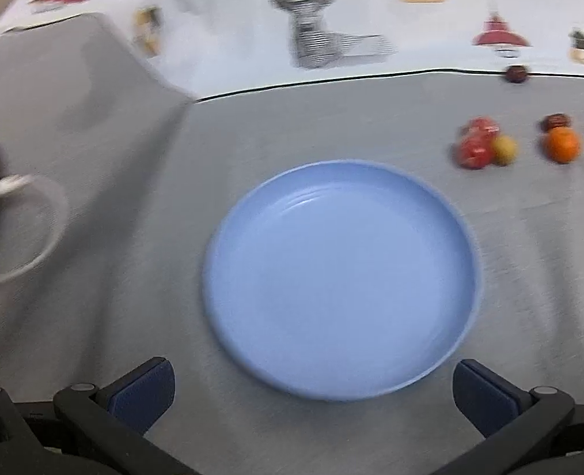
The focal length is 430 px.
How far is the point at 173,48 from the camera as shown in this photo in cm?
47.2

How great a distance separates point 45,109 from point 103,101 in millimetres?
62

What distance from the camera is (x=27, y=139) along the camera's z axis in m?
0.250

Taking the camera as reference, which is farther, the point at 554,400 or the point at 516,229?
the point at 516,229

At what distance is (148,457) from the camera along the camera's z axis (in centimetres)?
6.6

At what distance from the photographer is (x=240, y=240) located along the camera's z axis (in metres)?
0.334

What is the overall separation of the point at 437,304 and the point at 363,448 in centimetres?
11.5

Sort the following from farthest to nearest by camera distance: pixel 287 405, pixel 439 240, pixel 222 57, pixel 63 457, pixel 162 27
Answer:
pixel 222 57 → pixel 162 27 → pixel 439 240 → pixel 287 405 → pixel 63 457

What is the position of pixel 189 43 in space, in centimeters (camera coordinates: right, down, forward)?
(-13.2, -24.6, 49.5)

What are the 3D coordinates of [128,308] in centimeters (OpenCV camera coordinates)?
(-12.7, 5.4, 31.3)

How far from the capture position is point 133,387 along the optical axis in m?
0.108

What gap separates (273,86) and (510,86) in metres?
0.279

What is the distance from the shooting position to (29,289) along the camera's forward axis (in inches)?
8.23

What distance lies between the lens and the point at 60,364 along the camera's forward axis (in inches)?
8.77

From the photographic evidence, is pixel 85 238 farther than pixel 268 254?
No

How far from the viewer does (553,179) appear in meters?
0.353

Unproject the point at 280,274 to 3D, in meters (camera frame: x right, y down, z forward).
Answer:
(-0.009, 0.028, 0.322)

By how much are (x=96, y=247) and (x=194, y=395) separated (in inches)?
4.97

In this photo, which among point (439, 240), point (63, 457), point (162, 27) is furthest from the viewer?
point (162, 27)

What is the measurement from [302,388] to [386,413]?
5.9 centimetres

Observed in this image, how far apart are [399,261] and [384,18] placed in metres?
0.346

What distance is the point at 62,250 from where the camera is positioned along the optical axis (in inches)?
9.54

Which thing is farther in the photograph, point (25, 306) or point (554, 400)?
point (25, 306)
